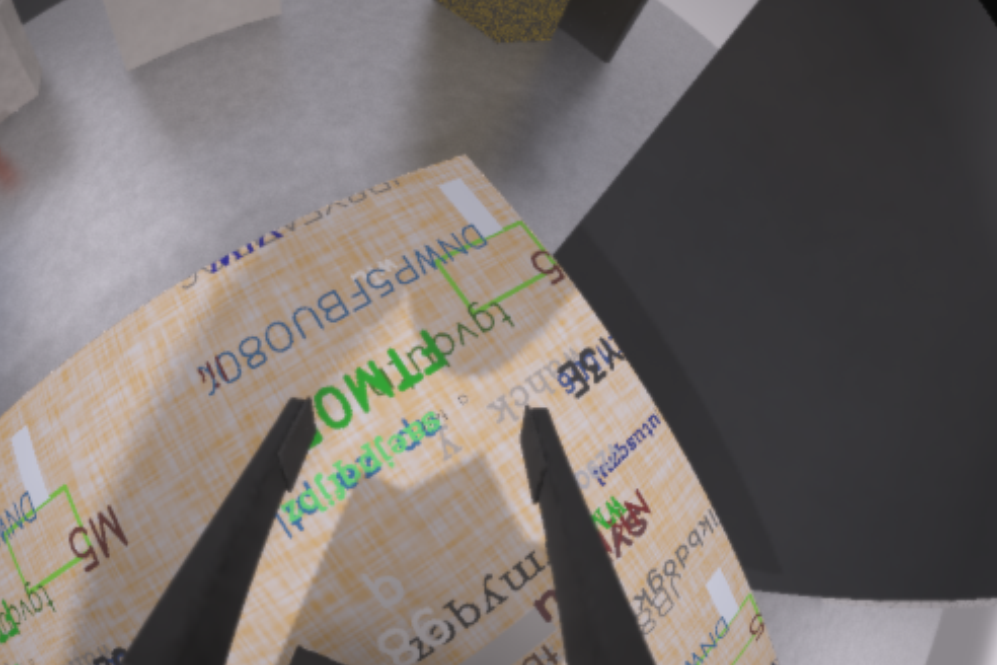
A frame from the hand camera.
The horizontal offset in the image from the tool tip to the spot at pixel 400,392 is 11 mm to the left.
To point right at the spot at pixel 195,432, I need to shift 97 mm to the left and 25 mm down.
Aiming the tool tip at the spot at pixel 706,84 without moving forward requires 272 mm to the right and 191 mm up.
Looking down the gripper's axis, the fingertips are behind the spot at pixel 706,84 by 297 mm.
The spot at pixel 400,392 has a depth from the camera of 175 mm.
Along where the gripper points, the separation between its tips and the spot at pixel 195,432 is 19 mm.
